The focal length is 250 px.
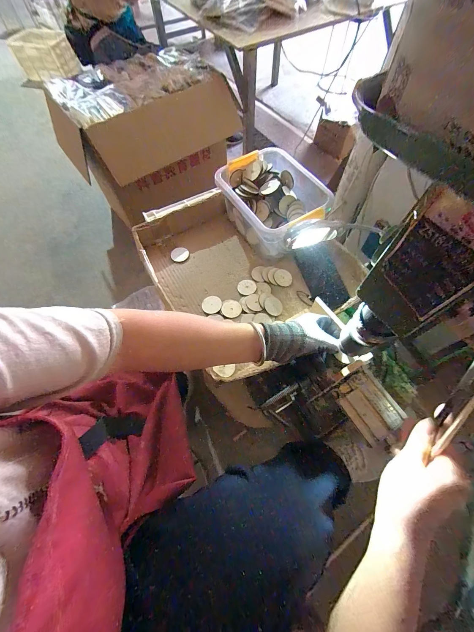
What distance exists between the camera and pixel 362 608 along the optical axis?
23.8 cm

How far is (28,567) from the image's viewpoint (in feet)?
0.53

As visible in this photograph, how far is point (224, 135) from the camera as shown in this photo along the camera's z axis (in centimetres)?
113.3

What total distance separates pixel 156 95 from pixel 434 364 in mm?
1366

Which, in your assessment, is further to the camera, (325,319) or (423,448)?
(325,319)

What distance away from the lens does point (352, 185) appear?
88.0 centimetres

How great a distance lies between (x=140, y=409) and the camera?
50.6 cm

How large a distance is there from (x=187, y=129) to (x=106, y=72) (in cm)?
41.3

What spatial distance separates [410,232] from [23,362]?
1.103 feet

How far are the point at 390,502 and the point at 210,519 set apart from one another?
215 mm

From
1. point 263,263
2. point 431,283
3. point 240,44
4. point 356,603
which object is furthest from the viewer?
point 240,44

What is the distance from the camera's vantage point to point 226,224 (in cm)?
68.2

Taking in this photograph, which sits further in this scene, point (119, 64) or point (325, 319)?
point (119, 64)

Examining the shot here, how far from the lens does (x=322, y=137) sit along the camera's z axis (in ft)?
5.59

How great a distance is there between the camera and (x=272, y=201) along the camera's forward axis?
593 millimetres

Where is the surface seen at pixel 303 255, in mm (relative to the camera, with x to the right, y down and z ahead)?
(153, -140, 585)

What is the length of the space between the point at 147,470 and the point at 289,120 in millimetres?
2601

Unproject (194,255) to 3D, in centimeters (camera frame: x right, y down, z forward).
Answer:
(-10.5, -14.8, 62.5)

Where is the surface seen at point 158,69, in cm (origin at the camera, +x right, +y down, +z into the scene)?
(-33.7, -106.1, 109.2)

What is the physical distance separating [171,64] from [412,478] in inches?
65.81

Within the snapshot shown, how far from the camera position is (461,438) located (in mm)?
882

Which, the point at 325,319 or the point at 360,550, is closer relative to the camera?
the point at 360,550

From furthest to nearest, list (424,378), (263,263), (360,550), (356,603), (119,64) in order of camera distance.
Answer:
(119,64)
(424,378)
(263,263)
(360,550)
(356,603)
